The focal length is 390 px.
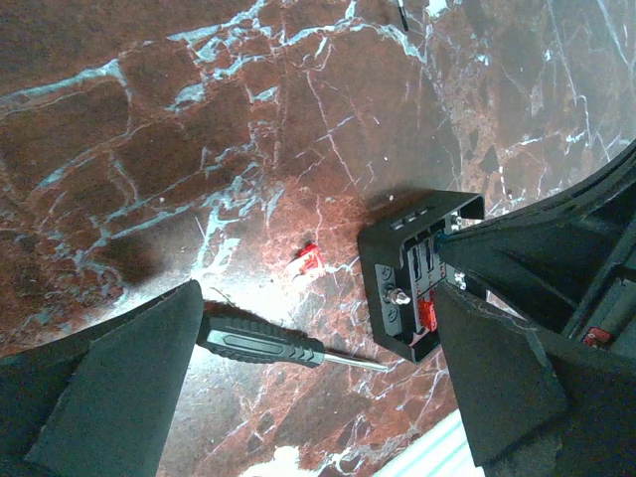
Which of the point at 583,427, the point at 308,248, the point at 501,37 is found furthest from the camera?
the point at 501,37

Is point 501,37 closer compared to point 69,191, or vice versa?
point 69,191

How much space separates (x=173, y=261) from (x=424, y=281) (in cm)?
14.9

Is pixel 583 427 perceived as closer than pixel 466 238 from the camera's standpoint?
Yes

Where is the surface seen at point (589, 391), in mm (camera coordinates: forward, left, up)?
(68, -48, -27)

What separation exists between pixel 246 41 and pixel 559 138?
35.8 centimetres

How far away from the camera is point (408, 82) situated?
0.235 meters

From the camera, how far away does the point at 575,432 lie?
0.233ft

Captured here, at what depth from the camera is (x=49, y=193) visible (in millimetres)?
131

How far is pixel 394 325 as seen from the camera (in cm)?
24.8

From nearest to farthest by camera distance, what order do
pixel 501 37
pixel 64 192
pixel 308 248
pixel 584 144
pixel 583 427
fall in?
pixel 583 427
pixel 64 192
pixel 308 248
pixel 501 37
pixel 584 144

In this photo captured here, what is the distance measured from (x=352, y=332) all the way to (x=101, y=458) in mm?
171

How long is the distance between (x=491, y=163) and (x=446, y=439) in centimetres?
24.7

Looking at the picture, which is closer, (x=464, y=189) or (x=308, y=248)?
(x=308, y=248)

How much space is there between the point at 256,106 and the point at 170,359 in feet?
0.367

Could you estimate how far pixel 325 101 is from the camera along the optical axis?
7.80 inches

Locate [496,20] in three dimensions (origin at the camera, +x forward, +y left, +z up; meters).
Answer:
(0.283, -0.130, 0.161)

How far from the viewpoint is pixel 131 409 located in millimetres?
99

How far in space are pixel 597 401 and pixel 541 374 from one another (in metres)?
0.014

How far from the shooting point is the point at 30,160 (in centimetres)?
12.6

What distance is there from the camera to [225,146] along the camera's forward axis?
16.8 centimetres

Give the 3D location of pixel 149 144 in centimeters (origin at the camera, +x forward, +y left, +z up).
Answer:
(14.9, 6.5, 3.7)

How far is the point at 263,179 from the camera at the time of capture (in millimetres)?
183
